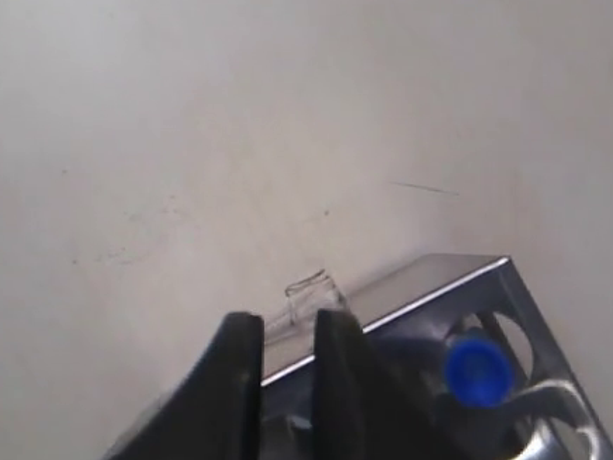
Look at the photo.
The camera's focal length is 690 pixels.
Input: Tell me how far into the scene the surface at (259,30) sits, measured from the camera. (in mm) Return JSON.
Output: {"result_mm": 259}
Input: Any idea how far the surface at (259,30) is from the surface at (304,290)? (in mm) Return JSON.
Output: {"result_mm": 99}
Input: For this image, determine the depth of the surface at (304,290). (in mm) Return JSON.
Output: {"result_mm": 251}
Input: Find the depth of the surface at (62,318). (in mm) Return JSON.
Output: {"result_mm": 248}
